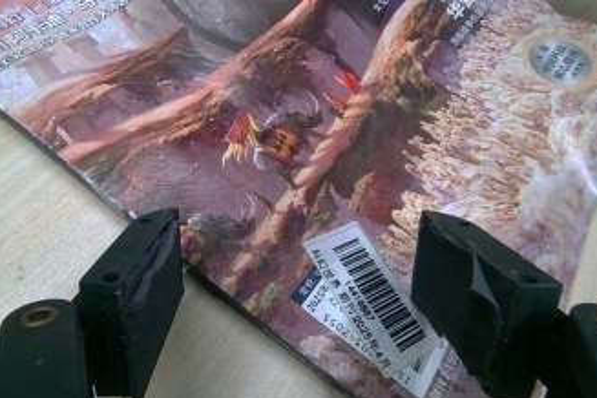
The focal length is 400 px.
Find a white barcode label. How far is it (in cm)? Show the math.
Location: (393, 329)
Opposite edges: (328, 234), (413, 362)
Size in pixels = sqrt((413 - 328)^2 + (362 - 234)^2) = 154 px
Real size: about 4.1 cm
Depth = focal length * real size / size in pixels = 400 * 4.1 / 154 = 10.6 cm
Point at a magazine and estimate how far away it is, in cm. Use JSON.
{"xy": [305, 119], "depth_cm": 14.1}
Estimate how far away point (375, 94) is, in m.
0.154
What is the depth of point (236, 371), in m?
0.098
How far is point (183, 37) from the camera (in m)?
0.153
